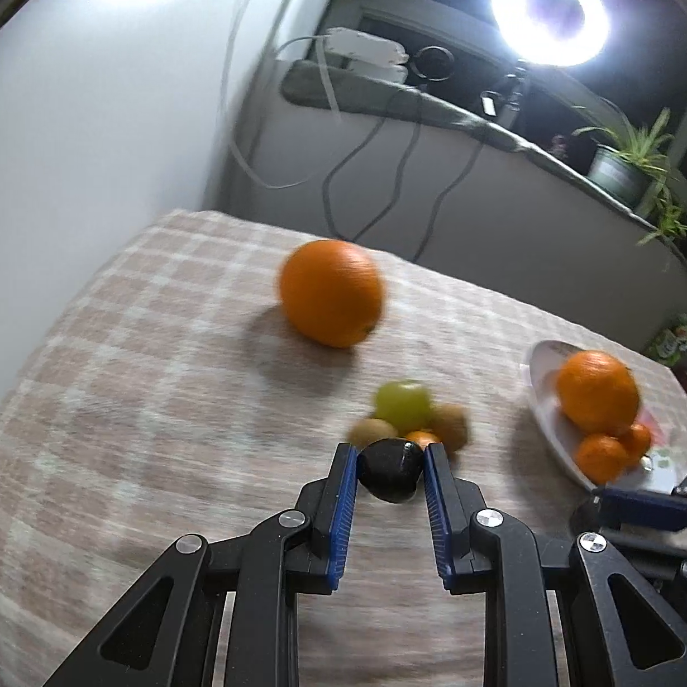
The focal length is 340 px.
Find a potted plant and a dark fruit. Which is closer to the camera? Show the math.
Potted plant: at (626, 156), depth ≈ 52.3 cm
Dark fruit: at (390, 469), depth ≈ 11.2 cm
Comparison: 11.2 < 52.3
Closer to the camera: dark fruit
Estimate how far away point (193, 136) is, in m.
0.293
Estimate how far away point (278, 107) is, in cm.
41.9
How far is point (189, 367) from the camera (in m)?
0.169
